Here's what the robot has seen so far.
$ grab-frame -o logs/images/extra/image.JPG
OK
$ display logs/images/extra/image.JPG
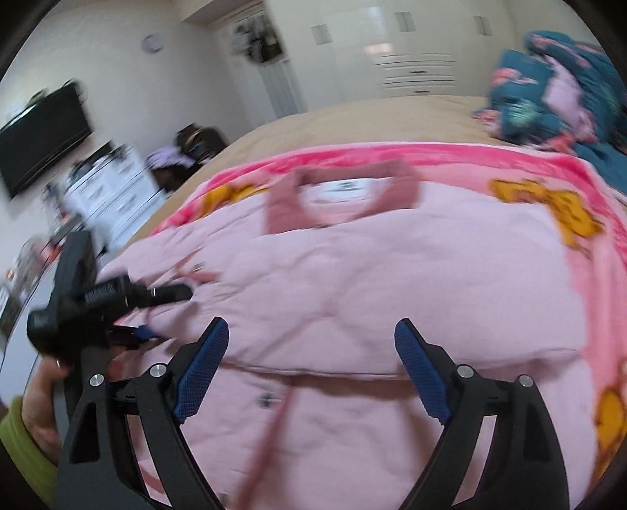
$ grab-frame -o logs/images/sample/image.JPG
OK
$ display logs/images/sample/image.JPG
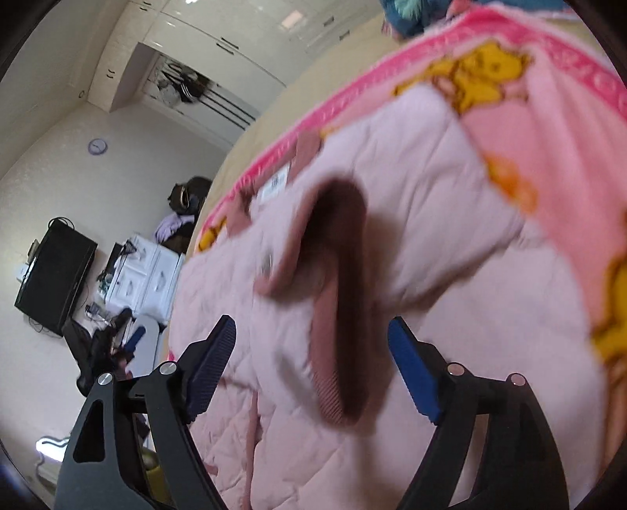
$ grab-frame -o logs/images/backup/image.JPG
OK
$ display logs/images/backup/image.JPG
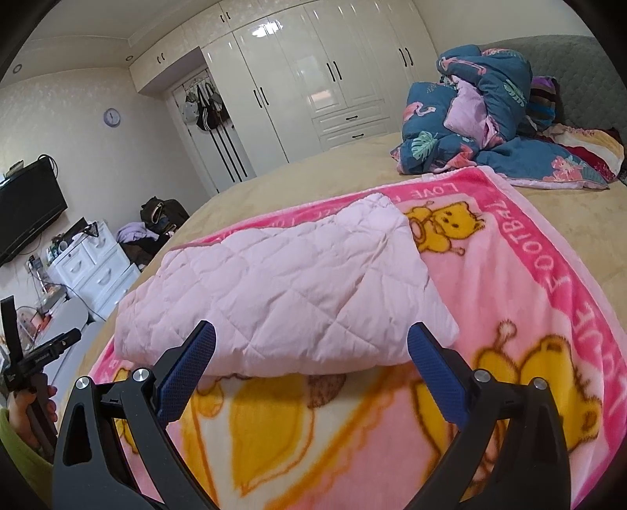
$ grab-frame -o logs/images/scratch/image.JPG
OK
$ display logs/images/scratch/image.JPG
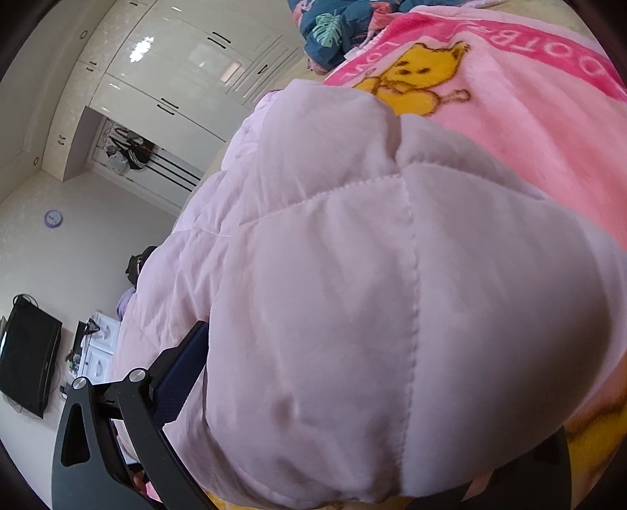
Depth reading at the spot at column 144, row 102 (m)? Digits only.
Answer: 1.52
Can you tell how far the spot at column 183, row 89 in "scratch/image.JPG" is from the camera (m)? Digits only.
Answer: 1.60
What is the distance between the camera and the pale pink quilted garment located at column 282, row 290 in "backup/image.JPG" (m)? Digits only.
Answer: 0.27
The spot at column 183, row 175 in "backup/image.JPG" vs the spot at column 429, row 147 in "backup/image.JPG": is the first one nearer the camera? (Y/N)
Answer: N.
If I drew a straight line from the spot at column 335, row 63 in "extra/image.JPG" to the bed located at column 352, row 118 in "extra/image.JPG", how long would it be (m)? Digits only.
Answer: 1.51
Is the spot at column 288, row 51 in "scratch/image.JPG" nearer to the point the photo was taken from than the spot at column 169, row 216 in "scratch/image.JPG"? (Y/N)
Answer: Y.
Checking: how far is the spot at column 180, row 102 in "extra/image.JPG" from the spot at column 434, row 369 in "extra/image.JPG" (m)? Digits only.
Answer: 2.70
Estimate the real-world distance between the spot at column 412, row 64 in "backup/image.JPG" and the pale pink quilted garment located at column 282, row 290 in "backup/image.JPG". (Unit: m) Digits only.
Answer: 2.75
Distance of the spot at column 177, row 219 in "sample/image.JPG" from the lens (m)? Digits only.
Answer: 1.69
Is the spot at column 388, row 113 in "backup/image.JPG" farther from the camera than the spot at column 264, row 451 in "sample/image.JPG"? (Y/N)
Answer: Y.
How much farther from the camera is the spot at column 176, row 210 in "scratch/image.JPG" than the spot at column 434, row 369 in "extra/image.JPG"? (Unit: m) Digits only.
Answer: 2.91
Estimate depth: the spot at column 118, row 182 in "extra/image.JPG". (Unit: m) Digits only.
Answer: 1.06
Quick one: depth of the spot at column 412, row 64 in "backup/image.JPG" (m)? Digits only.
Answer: 1.74
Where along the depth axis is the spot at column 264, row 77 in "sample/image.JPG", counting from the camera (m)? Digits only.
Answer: 1.84
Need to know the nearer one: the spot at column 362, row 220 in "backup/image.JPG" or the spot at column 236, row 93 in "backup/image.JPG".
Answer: spot at column 362, row 220 in "backup/image.JPG"
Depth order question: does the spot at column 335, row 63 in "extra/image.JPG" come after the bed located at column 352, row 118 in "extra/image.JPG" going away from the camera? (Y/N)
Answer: Y.
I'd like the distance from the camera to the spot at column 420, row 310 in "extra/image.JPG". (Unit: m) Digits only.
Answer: 0.16
